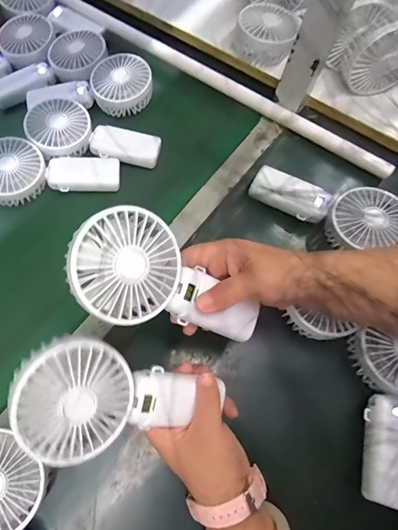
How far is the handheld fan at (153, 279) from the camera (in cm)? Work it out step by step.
Opposite edges: (97, 212), (244, 341)
Actual size ≈ 16.3 cm
Size in pixels = √((244 − 97)² + (341 − 212)²) = 196 px
Focal length ≈ 360 px
Distance = focal length × actual size ÷ size in pixels = 360 × 16.3 ÷ 196 = 29.9 cm
